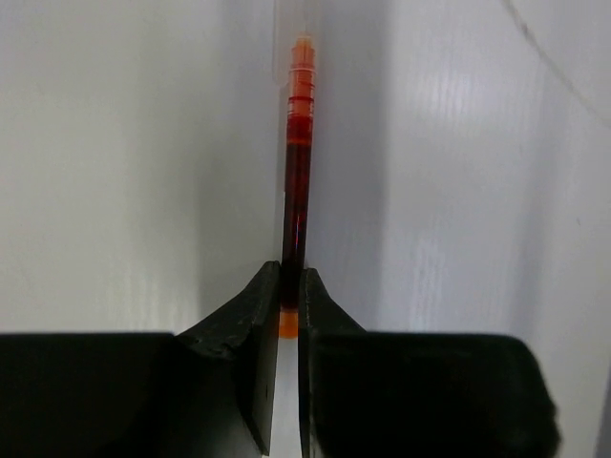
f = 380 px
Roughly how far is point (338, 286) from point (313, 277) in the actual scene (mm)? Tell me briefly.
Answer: Just about 30 millimetres.
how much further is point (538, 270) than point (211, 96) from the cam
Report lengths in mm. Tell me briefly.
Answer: Just about 23 millimetres.
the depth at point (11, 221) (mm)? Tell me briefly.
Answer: Roughly 139 millimetres.
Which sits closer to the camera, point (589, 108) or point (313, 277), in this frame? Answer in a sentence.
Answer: It's point (313, 277).
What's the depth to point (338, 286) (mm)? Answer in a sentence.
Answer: Point (338, 286) sits about 154 millimetres away.
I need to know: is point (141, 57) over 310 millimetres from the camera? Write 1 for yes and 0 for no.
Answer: 0
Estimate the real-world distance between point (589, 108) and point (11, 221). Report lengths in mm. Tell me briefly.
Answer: 233 millimetres or so.
